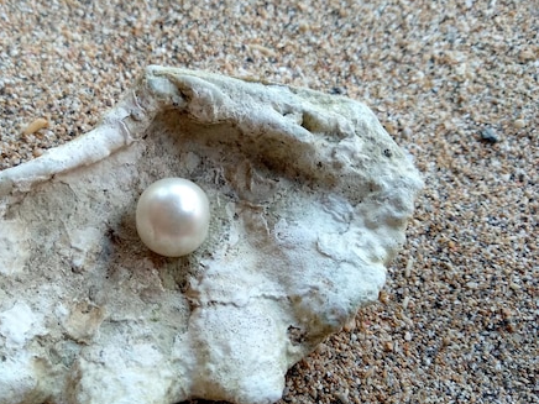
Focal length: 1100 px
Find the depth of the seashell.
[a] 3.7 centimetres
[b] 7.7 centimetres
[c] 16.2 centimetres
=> c
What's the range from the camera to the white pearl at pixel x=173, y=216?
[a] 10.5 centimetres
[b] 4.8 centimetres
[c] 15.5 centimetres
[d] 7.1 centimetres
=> c
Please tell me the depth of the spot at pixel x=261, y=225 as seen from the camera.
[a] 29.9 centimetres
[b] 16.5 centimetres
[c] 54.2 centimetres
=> b
